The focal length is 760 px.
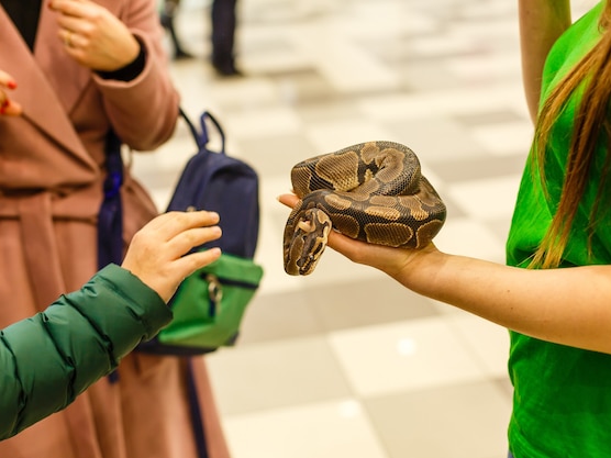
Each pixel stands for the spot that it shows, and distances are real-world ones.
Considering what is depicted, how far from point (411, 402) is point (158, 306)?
1657 millimetres

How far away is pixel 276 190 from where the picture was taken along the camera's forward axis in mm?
4055

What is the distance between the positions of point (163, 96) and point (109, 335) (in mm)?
749

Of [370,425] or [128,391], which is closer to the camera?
[128,391]

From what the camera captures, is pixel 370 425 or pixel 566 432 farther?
pixel 370 425

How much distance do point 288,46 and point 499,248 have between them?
12.8 ft

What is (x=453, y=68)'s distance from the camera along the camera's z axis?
19.2 feet

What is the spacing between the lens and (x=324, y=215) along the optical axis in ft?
4.00

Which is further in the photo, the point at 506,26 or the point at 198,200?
the point at 506,26

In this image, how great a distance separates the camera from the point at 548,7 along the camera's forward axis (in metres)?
1.28

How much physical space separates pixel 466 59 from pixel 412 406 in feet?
13.5

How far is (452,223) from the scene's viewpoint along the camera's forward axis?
3667mm

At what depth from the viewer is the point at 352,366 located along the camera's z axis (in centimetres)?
279

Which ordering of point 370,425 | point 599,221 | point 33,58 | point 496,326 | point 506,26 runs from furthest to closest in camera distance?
point 506,26 > point 496,326 > point 370,425 > point 33,58 > point 599,221

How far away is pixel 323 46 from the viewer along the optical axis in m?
6.71

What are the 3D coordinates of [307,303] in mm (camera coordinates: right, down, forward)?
(7, 313, 3193)

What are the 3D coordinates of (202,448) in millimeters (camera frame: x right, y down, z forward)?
(-254, 544, 1884)

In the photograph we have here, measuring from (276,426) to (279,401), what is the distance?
12cm

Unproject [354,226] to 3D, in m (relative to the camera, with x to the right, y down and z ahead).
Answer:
(0.08, 0.00, 1.20)

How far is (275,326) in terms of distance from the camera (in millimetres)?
3057

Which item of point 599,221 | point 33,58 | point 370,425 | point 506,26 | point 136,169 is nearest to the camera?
point 599,221

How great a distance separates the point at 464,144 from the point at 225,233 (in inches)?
119

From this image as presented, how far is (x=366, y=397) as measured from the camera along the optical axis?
8.67 ft
